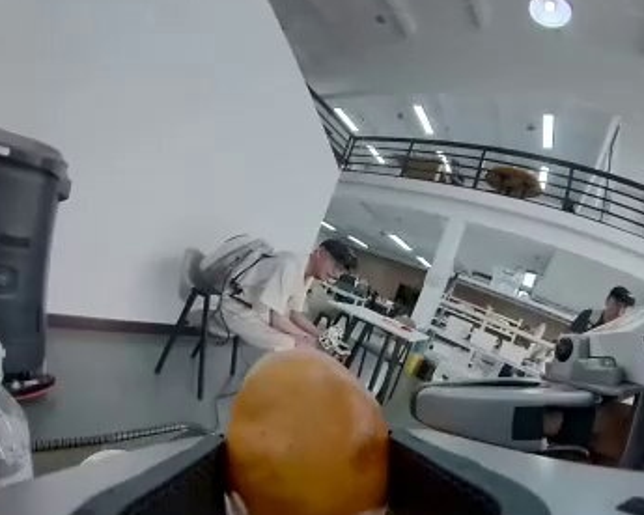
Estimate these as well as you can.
Estimate the distance from the camera to the point at (84, 394). [metres]
0.98
Depth to the point at (348, 49), please. [metres]
5.86
Compare the point at (312, 75) with the point at (275, 306): which one is closer to the camera?
point at (275, 306)
How far into the scene is the point at (301, 103), counting from the camera? [metres]
2.46
Checking: how far is the point at (316, 264) from my camera right now? [metres]
1.61
At what distance from the camera does the point at (189, 364) appear? [metres]
1.71
